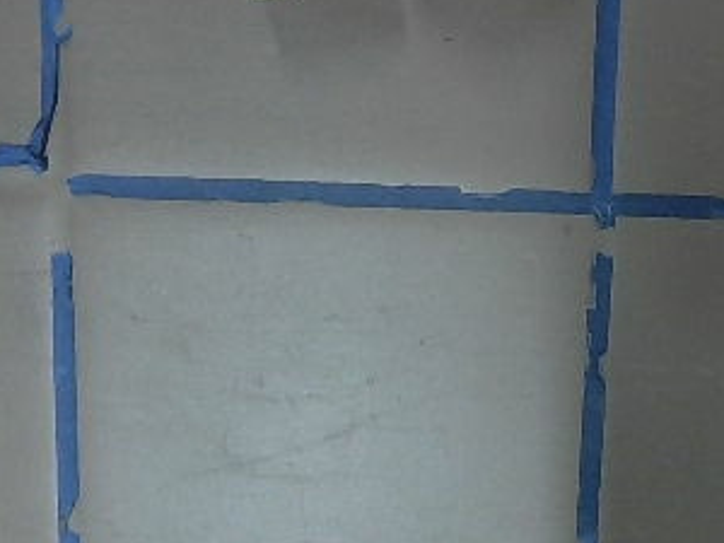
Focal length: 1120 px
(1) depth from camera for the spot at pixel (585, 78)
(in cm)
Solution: 48 cm
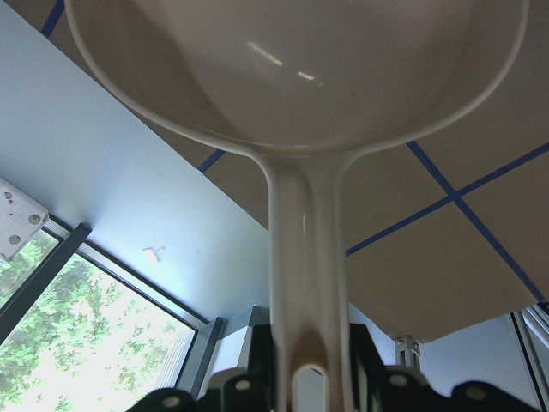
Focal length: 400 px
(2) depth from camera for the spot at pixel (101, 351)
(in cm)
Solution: 182 cm
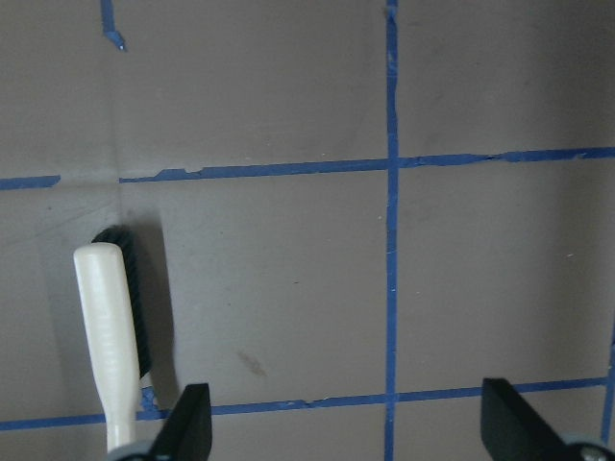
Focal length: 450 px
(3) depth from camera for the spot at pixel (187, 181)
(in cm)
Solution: 41 cm
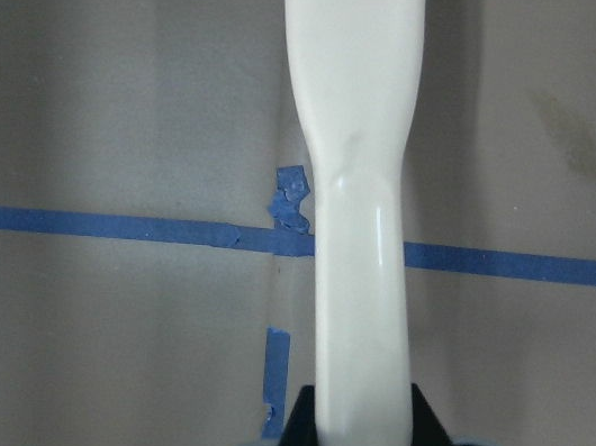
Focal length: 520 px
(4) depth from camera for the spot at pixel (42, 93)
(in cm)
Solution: 22 cm
